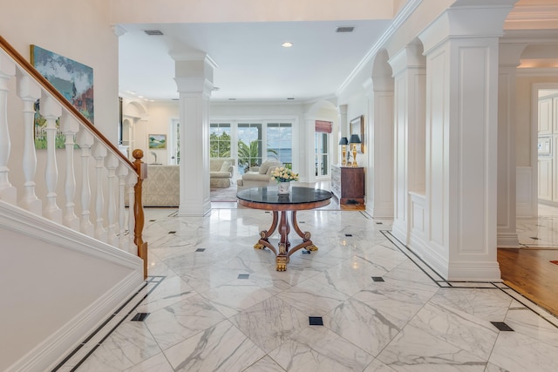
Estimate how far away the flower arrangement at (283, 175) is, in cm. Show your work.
Edge pixels: (271, 175), (298, 174)
Physical size ≈ 29.7 cm
Size in the image = √((298 - 271)² + (175 - 174)²) = 27 px
Focal length ≈ 340 px
Distance = focal length × physical size / size in the image = 340 × 29.7 / 27 = 374.0 cm
